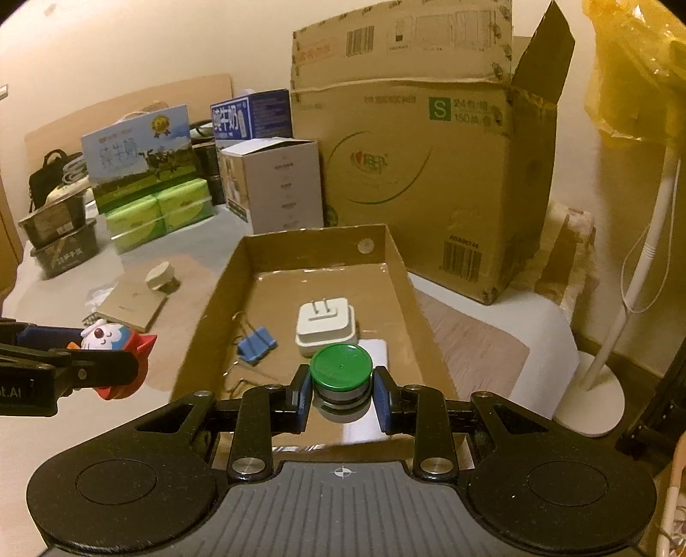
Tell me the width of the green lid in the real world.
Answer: about 2.5 cm
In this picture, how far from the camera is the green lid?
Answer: about 12.9 cm
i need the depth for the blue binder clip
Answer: about 32.8 cm
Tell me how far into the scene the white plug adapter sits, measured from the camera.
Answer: about 32.9 cm
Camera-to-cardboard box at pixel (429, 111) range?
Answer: about 31.7 cm
